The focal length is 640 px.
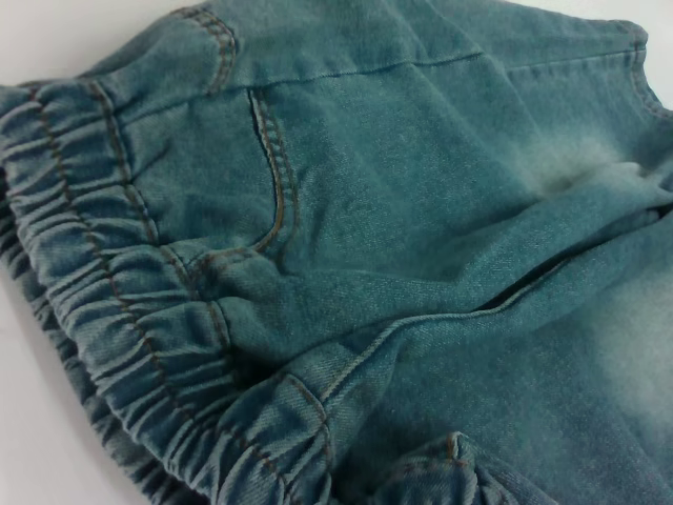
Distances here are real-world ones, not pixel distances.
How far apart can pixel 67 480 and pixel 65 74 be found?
15.4 centimetres

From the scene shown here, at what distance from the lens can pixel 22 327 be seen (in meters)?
0.203

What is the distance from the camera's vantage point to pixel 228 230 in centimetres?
23.4

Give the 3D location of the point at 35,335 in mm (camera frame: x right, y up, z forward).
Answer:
(-93, -25, 204)

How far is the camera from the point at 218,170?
9.39 inches

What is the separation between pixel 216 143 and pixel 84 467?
12.0 centimetres

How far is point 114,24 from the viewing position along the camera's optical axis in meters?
0.276

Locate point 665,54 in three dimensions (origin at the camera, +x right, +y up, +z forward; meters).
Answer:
(0.304, 0.183, 0.586)

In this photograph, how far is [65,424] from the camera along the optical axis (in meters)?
0.198

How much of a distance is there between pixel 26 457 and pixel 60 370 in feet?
0.090

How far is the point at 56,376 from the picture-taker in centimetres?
20.3

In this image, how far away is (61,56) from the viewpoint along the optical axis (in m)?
0.256

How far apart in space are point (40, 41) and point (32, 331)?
4.75 inches

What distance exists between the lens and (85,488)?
0.193 metres

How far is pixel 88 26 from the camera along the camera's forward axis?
0.269 m

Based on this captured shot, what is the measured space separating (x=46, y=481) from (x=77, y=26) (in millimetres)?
179

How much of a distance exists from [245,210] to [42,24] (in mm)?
114

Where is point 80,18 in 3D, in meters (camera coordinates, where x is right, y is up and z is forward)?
(-0.103, 0.098, 0.268)
